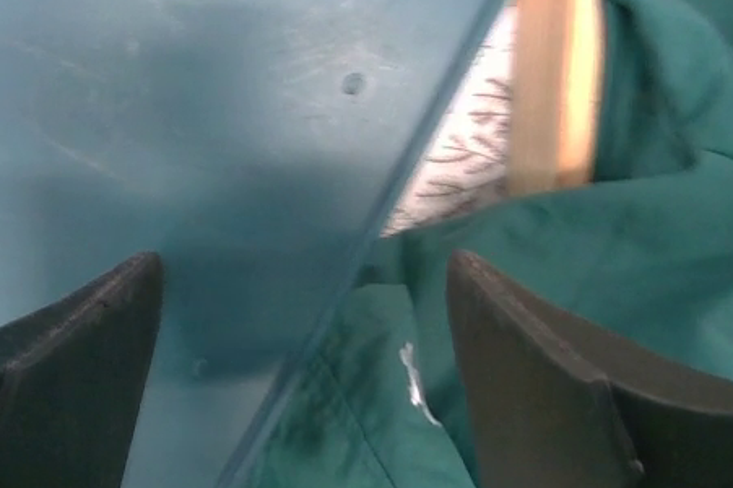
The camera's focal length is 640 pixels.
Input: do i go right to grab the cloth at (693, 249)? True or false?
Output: True
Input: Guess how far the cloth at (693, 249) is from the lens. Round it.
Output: Estimated at 9 inches.
